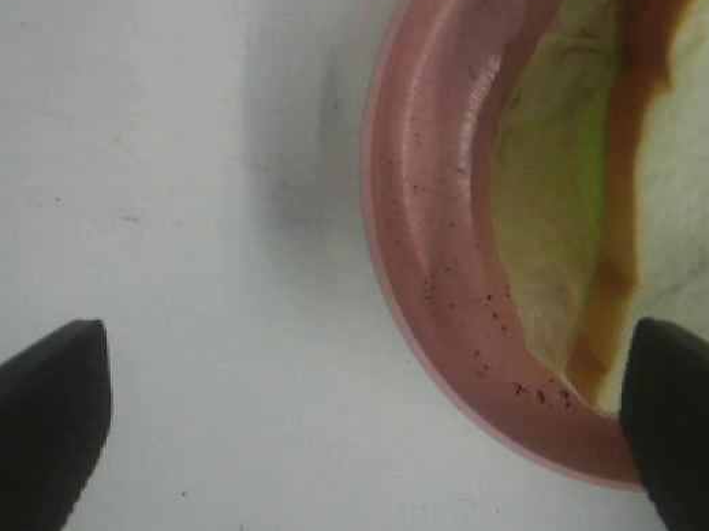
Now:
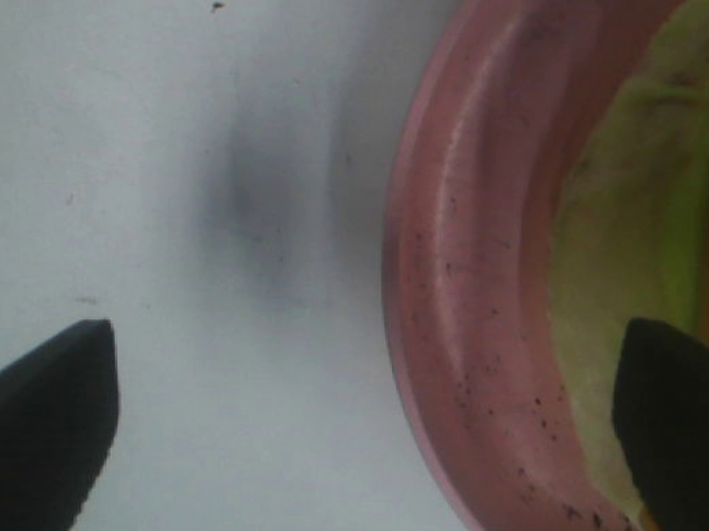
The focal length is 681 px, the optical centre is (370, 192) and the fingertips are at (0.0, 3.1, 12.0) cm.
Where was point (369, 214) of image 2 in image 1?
[353, 149]
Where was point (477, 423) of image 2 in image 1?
[441, 313]
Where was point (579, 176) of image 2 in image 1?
[511, 110]
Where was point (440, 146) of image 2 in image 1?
[404, 91]
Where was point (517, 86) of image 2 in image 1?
[464, 46]
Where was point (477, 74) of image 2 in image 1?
[431, 34]
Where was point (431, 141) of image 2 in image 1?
[395, 87]
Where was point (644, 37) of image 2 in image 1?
[556, 3]
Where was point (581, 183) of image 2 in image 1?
[513, 116]
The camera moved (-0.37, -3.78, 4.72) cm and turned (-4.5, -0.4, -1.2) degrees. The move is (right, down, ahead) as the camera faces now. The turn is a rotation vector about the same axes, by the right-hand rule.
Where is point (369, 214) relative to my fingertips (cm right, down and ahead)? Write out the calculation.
Match in image 1: (353, 149)
Lens distortion: small
Corrected for the turn = (353, 149) rotated by (4.5, 0.4, 1.2) degrees = (359, 95)
Shift in y = 95 - 214 = -119 px
Pixels from centre = 95 - 192 = -97 px
Depth = (focal length * move down - pixels from centre * move ahead) / shift = (681 * (-3.78) - (-97) * 4.72) / (-119) = (-2574.18 - (-457.84)) / (-119) = -2116.34 / (-119) = 17.8 cm
Right of the camera = (x - centre x) * depth / focal length = (369 - 370) * 17.8 / 681 = 0.0 cm
Down from the camera = (y - centre y) * depth / focal length = (214 - 192) * 17.8 / 681 = 0.6 cm
From the fingertips = (right, down, depth) - fingertips = (0.0, 0.6, 17.8) - (0.0, 3.1, 12.0) = (0.0, -2.5, 5.8) cm
If I closed now, would that point be between the fingertips? no
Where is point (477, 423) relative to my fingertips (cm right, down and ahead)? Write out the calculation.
Match in image 1: (441, 313)
Lens distortion: small
Corrected for the turn = (441, 313) rotated by (4.5, 0.4, 1.2) degrees = (443, 260)
Shift in y = 260 - 423 = -163 px
Pixels from centre = 260 - 192 = 68 px
Depth = (focal length * move down - pixels from centre * move ahead) / shift = (681 * (-3.78) - 68 * 4.72) / (-163) = (-2574.18 - 320.96) / (-163) = -2895.14 / (-163) = 17.8 cm
Right of the camera = (x - centre x) * depth / focal length = (477 - 370) * 17.8 / 681 = 2.8 cm
Down from the camera = (y - centre y) * depth / focal length = (423 - 192) * 17.8 / 681 = 6.0 cm
From the fingertips = (right, down, depth) - fingertips = (2.8, 6.0, 17.8) - (0.0, 3.1, 12.0) = (2.8, 2.9, 5.8) cm
If I closed now, would that point be between the fingertips? no
